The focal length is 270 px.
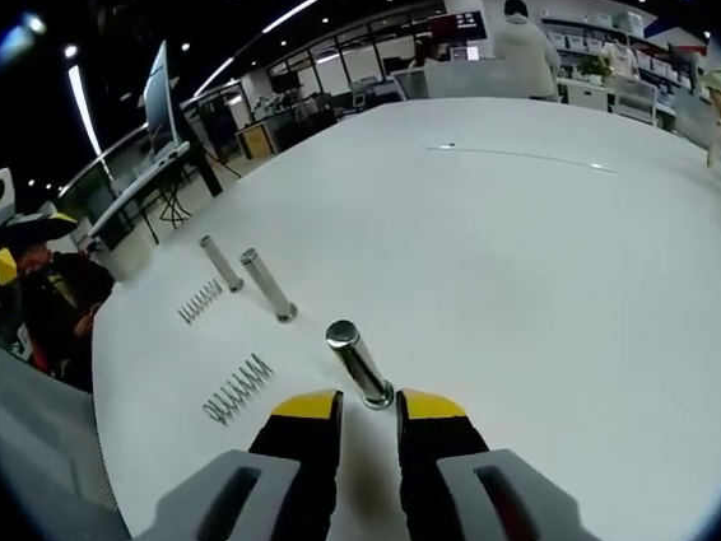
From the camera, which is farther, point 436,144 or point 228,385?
point 436,144

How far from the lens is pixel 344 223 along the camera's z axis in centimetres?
27.4

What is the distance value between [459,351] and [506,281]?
0.203ft

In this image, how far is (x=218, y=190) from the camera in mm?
653

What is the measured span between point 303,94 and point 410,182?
5.95 m

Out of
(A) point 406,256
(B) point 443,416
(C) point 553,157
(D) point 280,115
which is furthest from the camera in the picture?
(D) point 280,115

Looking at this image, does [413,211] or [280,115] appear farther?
[280,115]

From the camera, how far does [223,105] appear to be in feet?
15.20

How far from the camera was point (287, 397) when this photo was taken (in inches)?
5.64

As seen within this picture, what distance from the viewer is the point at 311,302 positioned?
0.20 m

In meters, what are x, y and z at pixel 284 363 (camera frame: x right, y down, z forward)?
(-0.049, 0.060, 0.163)

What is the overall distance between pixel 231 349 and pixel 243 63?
681.1 centimetres

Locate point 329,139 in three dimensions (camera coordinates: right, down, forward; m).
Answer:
(-0.081, -0.341, 0.639)

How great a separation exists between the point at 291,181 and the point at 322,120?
5.02 m

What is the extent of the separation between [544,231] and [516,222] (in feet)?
0.09

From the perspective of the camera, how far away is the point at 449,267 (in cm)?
18.6

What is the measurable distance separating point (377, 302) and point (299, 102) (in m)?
5.52

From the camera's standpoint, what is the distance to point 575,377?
0.326 feet

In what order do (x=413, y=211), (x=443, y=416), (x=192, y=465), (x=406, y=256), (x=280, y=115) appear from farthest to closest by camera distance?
1. (x=280, y=115)
2. (x=413, y=211)
3. (x=406, y=256)
4. (x=192, y=465)
5. (x=443, y=416)

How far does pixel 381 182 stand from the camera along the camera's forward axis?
330 mm

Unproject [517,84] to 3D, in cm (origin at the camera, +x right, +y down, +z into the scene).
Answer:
(67.1, -80.4, 80.5)

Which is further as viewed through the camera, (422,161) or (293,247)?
(422,161)

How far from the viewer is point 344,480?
9.9 cm
